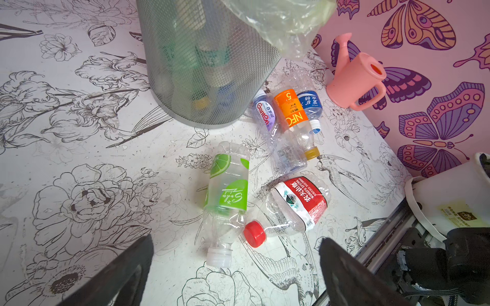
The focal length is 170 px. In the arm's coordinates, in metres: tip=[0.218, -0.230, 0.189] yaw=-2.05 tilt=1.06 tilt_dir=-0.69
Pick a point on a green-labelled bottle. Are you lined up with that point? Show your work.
Green-labelled bottle: at (228, 190)
Going straight down, the gripper lands at: (191, 256)
Error right in the picture ≈ 0.032 m
Error up in the picture ≈ 0.074 m
Picture right, in the arm's axes = (cos(yaw), sin(yaw)) = (cos(-2.05), sin(-2.05)) = (-0.461, -0.887)
Picture up, in the arm's axes = (-sin(yaw), cos(yaw)) = (0.887, -0.461)
Move = error right * picture right + error up * picture up = 0.032 * (-0.461, -0.887) + 0.074 * (0.887, -0.461) = (0.051, -0.062) m
Goal = tip + move = (0.218, -0.230) + (0.051, -0.062) = (0.269, -0.292) m
Distance to move = sqrt(0.051^2 + (-0.062)^2) = 0.080 m
Lined up (within 0.02 m)? 0.080 >= 0.02, so no
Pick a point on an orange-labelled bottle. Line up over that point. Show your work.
Orange-labelled bottle: at (291, 111)
Going straight down, the gripper lands at: (191, 256)
Error right in the picture ≈ 0.170 m
Error up in the picture ≈ 0.254 m
Picture right, in the arm's axes = (cos(yaw), sin(yaw)) = (cos(-2.05), sin(-2.05)) = (-0.461, -0.887)
Picture up, in the arm's axes = (-sin(yaw), cos(yaw)) = (0.887, -0.461)
Move = error right * picture right + error up * picture up = 0.170 * (-0.461, -0.887) + 0.254 * (0.887, -0.461) = (0.147, -0.268) m
Goal = tip + move = (0.218, -0.230) + (0.147, -0.268) = (0.365, -0.498) m
Distance to move = sqrt(0.147^2 + (-0.268)^2) = 0.306 m
Lined up to begin with (within 0.02 m)? 0.306 >= 0.02, so no
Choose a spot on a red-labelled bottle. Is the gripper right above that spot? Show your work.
Red-labelled bottle: at (296, 204)
Going straight down, the gripper lands at: (191, 256)
Error right in the picture ≈ 0.163 m
Error up in the picture ≈ 0.074 m
Picture right, in the arm's axes = (cos(yaw), sin(yaw)) = (cos(-2.05), sin(-2.05)) = (-0.461, -0.887)
Picture up, in the arm's axes = (-sin(yaw), cos(yaw)) = (0.887, -0.461)
Move = error right * picture right + error up * picture up = 0.163 * (-0.461, -0.887) + 0.074 * (0.887, -0.461) = (-0.010, -0.179) m
Goal = tip + move = (0.218, -0.230) + (-0.010, -0.179) = (0.208, -0.409) m
Distance to move = sqrt((-0.010)^2 + (-0.179)^2) = 0.179 m
Lined up (within 0.02 m)? 0.179 >= 0.02, so no
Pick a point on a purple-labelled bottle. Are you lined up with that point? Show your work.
Purple-labelled bottle: at (265, 116)
Going straight down, the gripper lands at: (191, 256)
Error right in the picture ≈ 0.112 m
Error up in the picture ≈ 0.234 m
Picture right, in the arm's axes = (cos(yaw), sin(yaw)) = (cos(-2.05), sin(-2.05)) = (-0.461, -0.887)
Picture up, in the arm's axes = (-sin(yaw), cos(yaw)) = (0.887, -0.461)
Move = error right * picture right + error up * picture up = 0.112 * (-0.461, -0.887) + 0.234 * (0.887, -0.461) = (0.156, -0.207) m
Goal = tip + move = (0.218, -0.230) + (0.156, -0.207) = (0.374, -0.437) m
Distance to move = sqrt(0.156^2 + (-0.207)^2) = 0.259 m
Lined up (within 0.02 m)? 0.259 >= 0.02, so no
